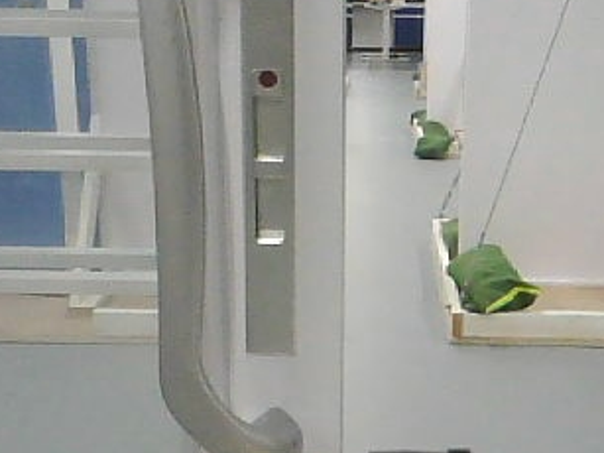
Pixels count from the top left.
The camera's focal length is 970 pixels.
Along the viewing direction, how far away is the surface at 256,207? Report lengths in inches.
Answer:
I'd say 19.2 inches.
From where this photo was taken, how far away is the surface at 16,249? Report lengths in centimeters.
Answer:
Around 52.8 centimeters.
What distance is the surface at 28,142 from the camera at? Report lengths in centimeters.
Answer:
50.9 centimeters.
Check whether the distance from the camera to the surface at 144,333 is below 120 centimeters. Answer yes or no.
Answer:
Yes
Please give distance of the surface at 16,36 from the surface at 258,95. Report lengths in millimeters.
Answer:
About 125 millimeters.
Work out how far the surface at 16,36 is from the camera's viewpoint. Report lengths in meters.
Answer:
Maybe 0.496 meters.
